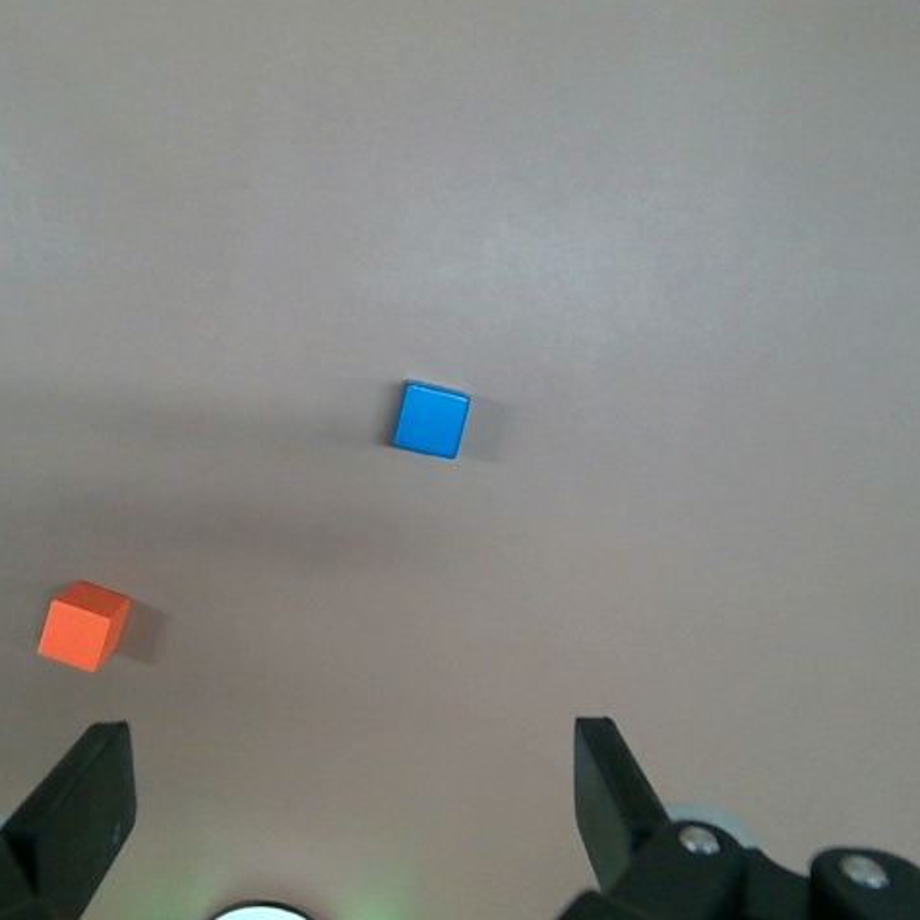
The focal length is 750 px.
(1) As seen by the hand camera, should the hand move up or down to line up on the blue block at pixel (434,411)?
Solution: up
(2) Which way must you shift to be aligned with the blue block at pixel (434,411): left or right?
Solution: right
(3) Distance from the jaw tips to the blue block at pixel (434,411) along the approach axis, in m?
Solution: 0.419
